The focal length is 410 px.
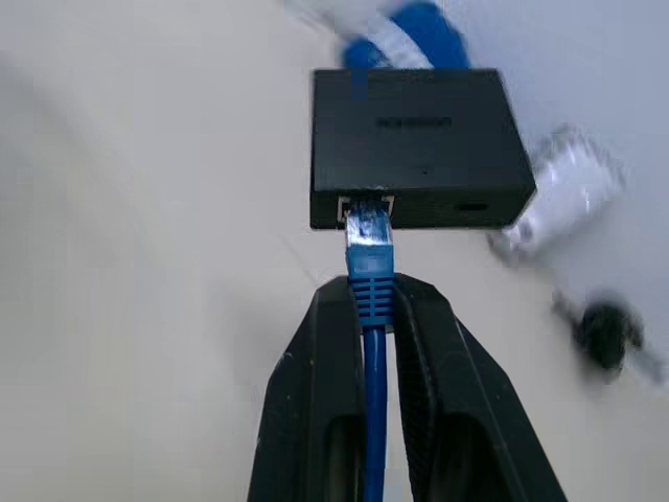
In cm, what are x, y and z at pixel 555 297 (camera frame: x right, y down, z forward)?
(27.7, 5.7, 50.2)

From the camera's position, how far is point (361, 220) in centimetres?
10.0

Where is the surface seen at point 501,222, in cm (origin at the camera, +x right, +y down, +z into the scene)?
(4.5, -0.7, 10.8)

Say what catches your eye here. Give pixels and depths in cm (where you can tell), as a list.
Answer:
- blue Ethernet cable (368, 247)
- small black box (418, 146): 10.2 cm

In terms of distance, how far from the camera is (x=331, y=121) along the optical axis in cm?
10.6

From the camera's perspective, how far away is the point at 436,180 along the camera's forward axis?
0.320ft

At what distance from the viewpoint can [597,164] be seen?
0.51 m

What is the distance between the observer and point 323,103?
0.11 metres

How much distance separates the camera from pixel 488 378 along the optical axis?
65 millimetres

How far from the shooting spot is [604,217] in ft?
1.66

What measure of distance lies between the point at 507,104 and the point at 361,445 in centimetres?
9.4

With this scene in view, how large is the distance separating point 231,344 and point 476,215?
16.2cm

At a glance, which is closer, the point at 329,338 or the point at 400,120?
the point at 329,338

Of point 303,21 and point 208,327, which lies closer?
point 208,327

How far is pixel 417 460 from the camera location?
0.07 meters

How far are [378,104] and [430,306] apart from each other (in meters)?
0.06
